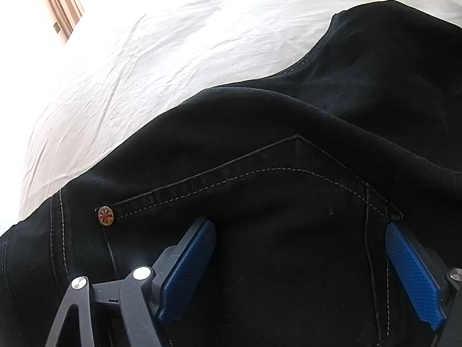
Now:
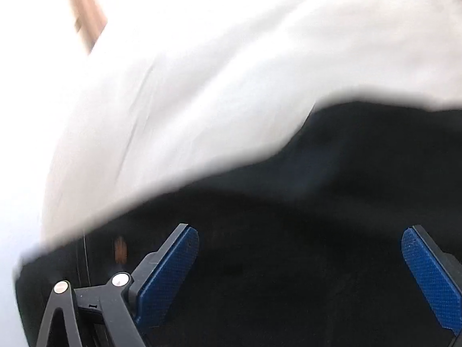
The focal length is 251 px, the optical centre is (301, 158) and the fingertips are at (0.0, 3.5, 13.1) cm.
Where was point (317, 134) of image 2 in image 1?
[347, 46]
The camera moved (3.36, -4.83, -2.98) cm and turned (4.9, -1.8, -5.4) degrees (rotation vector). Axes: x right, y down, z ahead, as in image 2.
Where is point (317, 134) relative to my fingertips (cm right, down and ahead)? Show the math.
Match in image 1: (347, 46)
Lens distortion: too large to triangulate
Estimated depth ~ 22.1 cm
Right of the camera = (x - centre x) * depth / focal length = (317 - 301) * 22.1 / 251 = 1.4 cm
Down from the camera = (y - centre y) * depth / focal length = (134 - 158) * 22.1 / 251 = -2.1 cm
Offset = (right, down, depth) - fingertips = (1.4, -2.1, 22.1) - (0.0, 3.5, 13.1) = (1.4, -5.6, 9.0) cm
Would closing now pinch that exact spot? no
